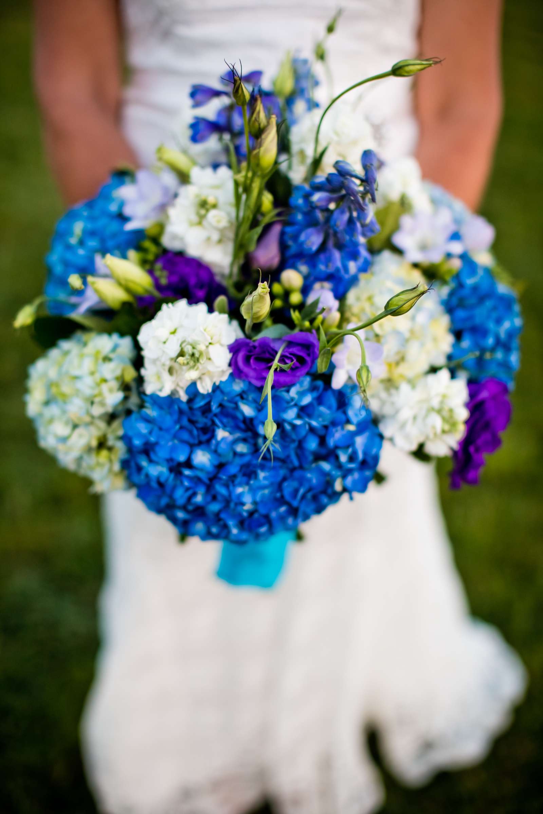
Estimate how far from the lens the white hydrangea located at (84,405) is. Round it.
~0.59 m

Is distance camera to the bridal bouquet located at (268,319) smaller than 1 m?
Yes

